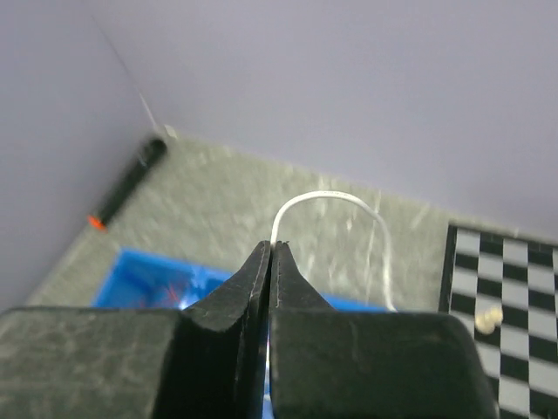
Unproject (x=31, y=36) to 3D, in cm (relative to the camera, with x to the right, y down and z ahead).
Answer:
(-42.5, -28.5, 56.6)

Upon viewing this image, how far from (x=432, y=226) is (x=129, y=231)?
1.872 ft

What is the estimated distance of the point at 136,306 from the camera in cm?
58.7

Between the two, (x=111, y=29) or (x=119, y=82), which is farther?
(x=119, y=82)

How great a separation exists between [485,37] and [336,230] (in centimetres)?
35.7

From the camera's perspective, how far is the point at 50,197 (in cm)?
67.4

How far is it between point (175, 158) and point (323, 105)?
36.2 cm

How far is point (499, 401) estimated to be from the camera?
0.442 metres

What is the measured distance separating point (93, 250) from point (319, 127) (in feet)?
1.619

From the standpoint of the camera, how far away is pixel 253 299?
85mm

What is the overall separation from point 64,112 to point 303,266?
21.28 inches

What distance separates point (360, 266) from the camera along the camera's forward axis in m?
0.577

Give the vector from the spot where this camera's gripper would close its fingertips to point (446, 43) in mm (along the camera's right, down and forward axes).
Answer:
(193, -211, 249)

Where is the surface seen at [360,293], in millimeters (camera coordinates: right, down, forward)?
(120, 139, 555)

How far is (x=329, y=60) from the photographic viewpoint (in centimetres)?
49.2

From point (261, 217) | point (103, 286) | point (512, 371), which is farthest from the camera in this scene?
point (261, 217)

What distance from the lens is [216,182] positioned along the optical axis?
70.5 centimetres

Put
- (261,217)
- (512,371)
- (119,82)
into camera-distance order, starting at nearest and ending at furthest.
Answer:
(512,371)
(261,217)
(119,82)

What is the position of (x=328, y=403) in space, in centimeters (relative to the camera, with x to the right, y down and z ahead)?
(0.4, 1.7, 2.9)

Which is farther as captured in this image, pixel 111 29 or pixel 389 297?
pixel 111 29

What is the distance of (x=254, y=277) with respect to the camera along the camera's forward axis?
10.2 cm

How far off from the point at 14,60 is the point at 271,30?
42.6 cm

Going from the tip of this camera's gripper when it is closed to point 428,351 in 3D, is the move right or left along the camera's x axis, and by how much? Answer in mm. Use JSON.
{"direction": "right", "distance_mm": 18}

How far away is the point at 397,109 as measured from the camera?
0.509 m

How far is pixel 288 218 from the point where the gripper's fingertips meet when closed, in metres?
0.492

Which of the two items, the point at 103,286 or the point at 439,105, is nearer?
the point at 439,105

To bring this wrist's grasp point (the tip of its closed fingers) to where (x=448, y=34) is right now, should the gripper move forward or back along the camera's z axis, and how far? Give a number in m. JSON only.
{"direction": "forward", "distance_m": 0.240}
